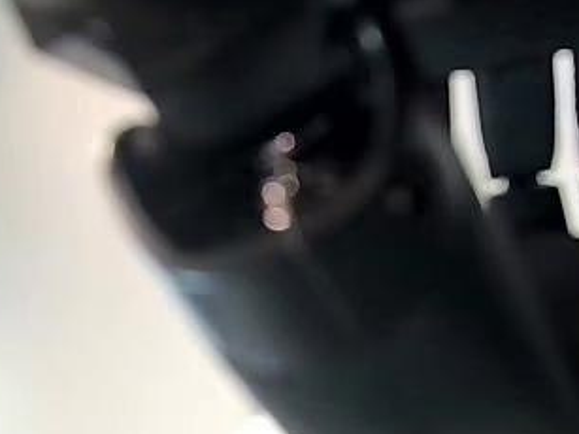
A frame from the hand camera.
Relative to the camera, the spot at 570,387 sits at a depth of 7.6 centimetres.
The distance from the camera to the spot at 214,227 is 6.4 centimetres.
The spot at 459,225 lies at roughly 6.7 centimetres from the camera.
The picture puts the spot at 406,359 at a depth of 6.9 centimetres.
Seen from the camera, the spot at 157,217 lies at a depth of 6.4 centimetres.
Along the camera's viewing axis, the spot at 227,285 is 6.3 centimetres out.
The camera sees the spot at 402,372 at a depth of 7.0 centimetres.
